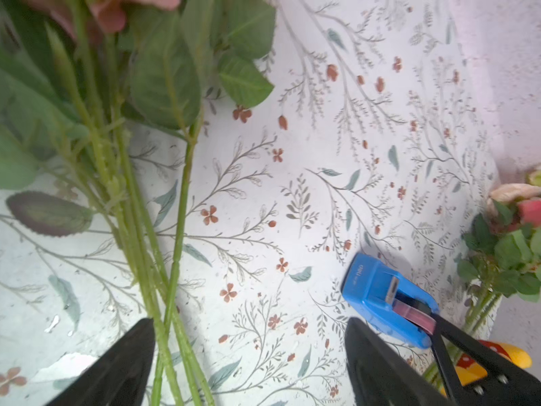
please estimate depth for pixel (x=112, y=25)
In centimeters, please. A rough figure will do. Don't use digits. Eight centimetres
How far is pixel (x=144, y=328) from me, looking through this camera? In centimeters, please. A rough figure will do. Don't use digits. Eight centimetres
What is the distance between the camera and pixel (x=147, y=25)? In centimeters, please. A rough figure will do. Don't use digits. Nine centimetres
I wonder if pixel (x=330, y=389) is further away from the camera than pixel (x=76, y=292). Yes
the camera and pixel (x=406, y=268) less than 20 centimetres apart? No
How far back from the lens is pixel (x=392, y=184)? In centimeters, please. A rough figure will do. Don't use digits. Twenty-seven centimetres
